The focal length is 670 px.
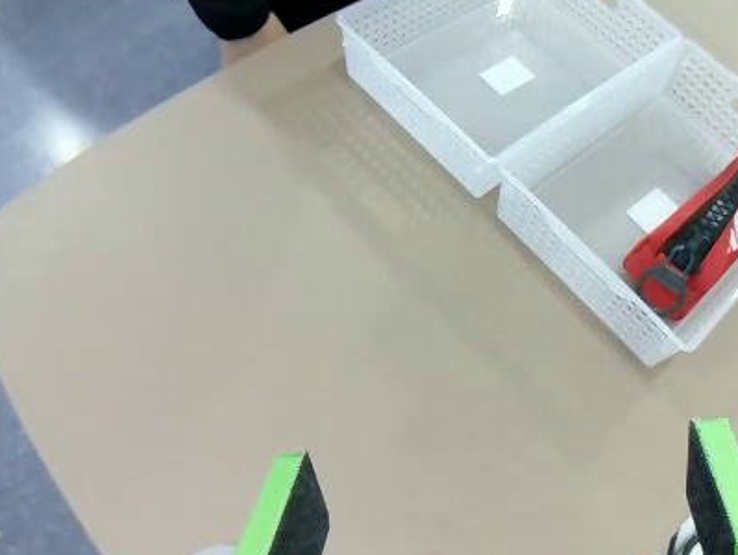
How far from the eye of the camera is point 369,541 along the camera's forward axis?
46.5 centimetres

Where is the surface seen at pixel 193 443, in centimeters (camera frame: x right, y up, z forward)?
(-13.6, -12.5, 49.2)

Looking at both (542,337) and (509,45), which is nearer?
(542,337)

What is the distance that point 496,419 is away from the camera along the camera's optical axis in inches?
20.03

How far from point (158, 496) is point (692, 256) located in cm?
45.0

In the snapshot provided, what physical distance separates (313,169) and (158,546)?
34.8 centimetres

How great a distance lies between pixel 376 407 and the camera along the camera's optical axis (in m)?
0.511

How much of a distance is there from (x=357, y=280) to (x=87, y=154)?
294 millimetres

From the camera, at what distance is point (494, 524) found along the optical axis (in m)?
0.472

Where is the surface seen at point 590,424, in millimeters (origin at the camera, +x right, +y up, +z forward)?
(175, -119, 507)

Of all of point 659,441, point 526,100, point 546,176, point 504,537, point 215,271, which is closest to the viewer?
point 504,537

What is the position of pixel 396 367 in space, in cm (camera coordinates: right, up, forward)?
(2.1, -7.0, 52.5)

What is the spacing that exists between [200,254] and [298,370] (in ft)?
0.440

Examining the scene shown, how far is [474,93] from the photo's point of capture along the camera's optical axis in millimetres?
652

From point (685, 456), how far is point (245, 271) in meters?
0.397

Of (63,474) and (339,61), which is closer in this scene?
(63,474)

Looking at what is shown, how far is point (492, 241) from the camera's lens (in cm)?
57.9

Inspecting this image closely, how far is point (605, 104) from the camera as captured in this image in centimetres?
59.0

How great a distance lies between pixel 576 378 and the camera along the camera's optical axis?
20.64 inches

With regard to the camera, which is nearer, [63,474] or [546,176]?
[63,474]

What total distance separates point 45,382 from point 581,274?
449 mm

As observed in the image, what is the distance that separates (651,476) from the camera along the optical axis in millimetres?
488

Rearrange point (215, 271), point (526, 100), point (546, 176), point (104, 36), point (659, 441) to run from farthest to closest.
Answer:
1. point (104, 36)
2. point (526, 100)
3. point (546, 176)
4. point (215, 271)
5. point (659, 441)
